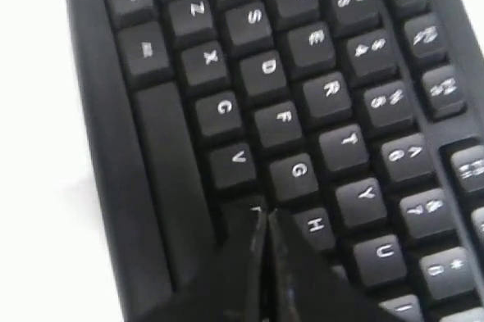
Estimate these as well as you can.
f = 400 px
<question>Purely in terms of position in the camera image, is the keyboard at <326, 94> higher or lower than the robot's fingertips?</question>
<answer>higher</answer>
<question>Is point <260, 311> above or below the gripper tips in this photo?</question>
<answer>below</answer>
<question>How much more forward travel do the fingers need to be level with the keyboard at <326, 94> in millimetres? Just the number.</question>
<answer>35</answer>
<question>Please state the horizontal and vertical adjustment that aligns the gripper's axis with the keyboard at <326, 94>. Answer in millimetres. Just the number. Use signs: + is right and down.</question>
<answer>(+21, -42)</answer>
